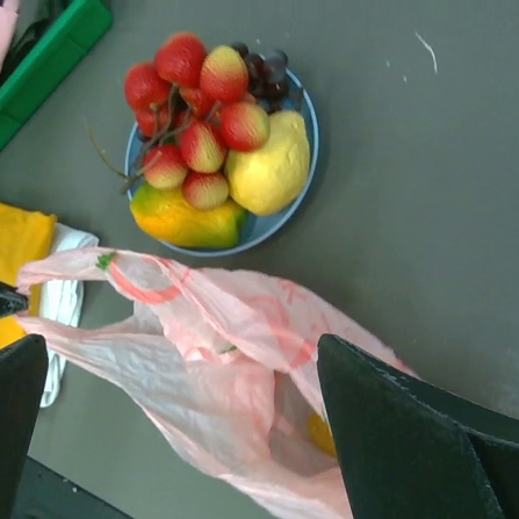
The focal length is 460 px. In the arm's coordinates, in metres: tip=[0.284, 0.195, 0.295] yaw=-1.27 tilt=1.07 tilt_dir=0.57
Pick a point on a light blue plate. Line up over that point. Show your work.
Light blue plate: pixel (258, 229)
Where the gripper would land: (288, 344)
Gap right in the image ≈ -0.055 m
Gap up in the image ≈ 0.105 m
Image right, in the arm's axes = (cos(yaw), sin(yaw)) = (cos(-1.27), sin(-1.27)) = (0.296, -0.955)
Image up, in the arm's axes = (-sin(yaw), cos(yaw)) = (0.955, 0.296)
Move = gap right × image right + gap up × image up = -0.055 × (0.296, -0.955) + 0.105 × (0.955, 0.296) = (0.084, 0.084) m
Goal = tip + move = (0.284, 0.195) + (0.084, 0.084) = (0.368, 0.279) m
Distance to move = √(0.084² + 0.084²) = 0.119 m
Lined up to begin with (within 0.02 m)? 0.119 ≥ 0.02, so no
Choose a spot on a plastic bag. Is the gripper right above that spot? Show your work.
Plastic bag: pixel (214, 351)
Where the gripper would land: (288, 344)
Gap right in the image ≈ -0.076 m
Gap up in the image ≈ -0.005 m
Image right, in the arm's axes = (cos(yaw), sin(yaw)) = (cos(-1.27), sin(-1.27)) = (0.296, -0.955)
Image up, in the arm's axes = (-sin(yaw), cos(yaw)) = (0.955, 0.296)
Move = gap right × image right + gap up × image up = -0.076 × (0.296, -0.955) + (-0.005) × (0.955, 0.296) = (-0.027, 0.071) m
Goal = tip + move = (0.284, 0.195) + (-0.027, 0.071) = (0.257, 0.266) m
Distance to move = √((-0.027)² + 0.071²) = 0.076 m
Lined up (within 0.02 m)? 0.076 ≥ 0.02, so no
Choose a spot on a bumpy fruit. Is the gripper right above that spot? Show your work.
Bumpy fruit: pixel (224, 78)
Where the gripper would land: (288, 344)
Gap right in the image ≈ -0.045 m
Gap up in the image ≈ 0.193 m
Image right, in the arm's axes = (cos(yaw), sin(yaw)) = (cos(-1.27), sin(-1.27)) = (0.296, -0.955)
Image up, in the arm's axes = (-sin(yaw), cos(yaw)) = (0.955, 0.296)
Move = gap right × image right + gap up × image up = -0.045 × (0.296, -0.955) + 0.193 × (0.955, 0.296) = (0.171, 0.100) m
Goal = tip + move = (0.284, 0.195) + (0.171, 0.100) = (0.455, 0.295) m
Distance to move = √(0.171² + 0.100²) = 0.198 m
Lined up (within 0.02 m)? 0.198 ≥ 0.02, so no
